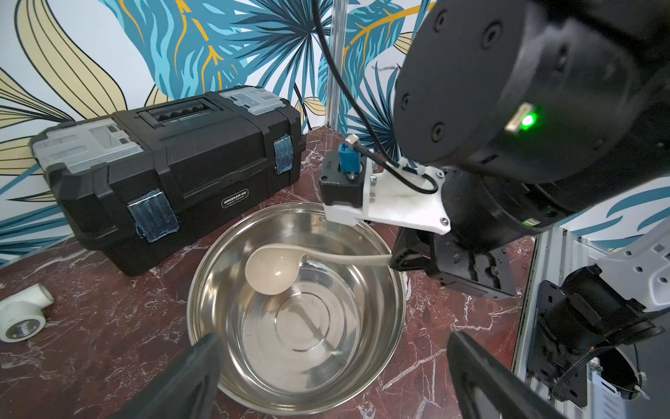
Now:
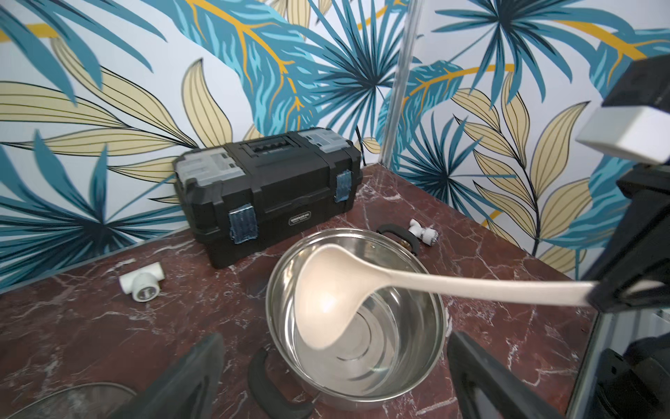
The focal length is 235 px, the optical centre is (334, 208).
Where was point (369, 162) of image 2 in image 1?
[314, 126]
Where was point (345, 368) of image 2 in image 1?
[304, 359]
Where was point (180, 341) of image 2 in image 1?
[85, 380]
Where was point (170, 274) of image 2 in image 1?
[63, 295]
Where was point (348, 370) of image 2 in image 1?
[307, 361]
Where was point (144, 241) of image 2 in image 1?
[20, 256]
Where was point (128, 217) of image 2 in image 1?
out of view
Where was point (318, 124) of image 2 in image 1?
[246, 81]
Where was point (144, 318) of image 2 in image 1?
[25, 362]
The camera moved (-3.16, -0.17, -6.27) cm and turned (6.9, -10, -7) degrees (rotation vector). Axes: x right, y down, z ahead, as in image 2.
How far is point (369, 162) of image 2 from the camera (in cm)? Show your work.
Match in image 1: (314, 126)
Lens distortion: small
Corrected for the turn = (314, 126) rotated by (-6.9, 10, 7) degrees = (363, 157)
Shift in x = 363 − 369 = -6 px, too small to triangulate
Estimated depth ≈ 96.8 cm
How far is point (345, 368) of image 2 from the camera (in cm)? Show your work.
Match in image 1: (304, 359)
Lens distortion: small, but non-square pixels can throw off triangulation
Estimated depth ≈ 37.9 cm
